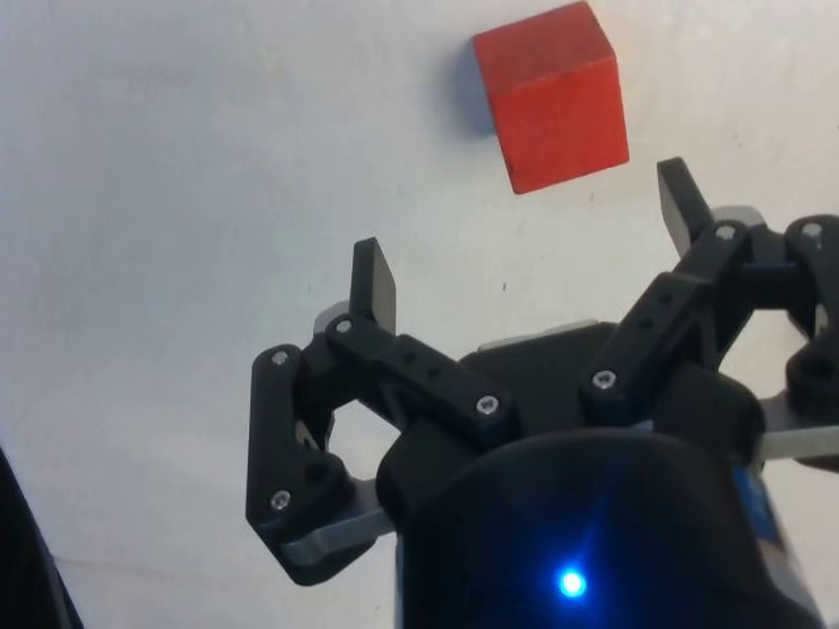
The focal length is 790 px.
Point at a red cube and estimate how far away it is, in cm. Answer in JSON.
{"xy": [548, 64], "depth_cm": 30.4}
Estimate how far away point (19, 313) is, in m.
0.422
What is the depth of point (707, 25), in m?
0.343
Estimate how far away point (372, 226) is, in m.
0.401
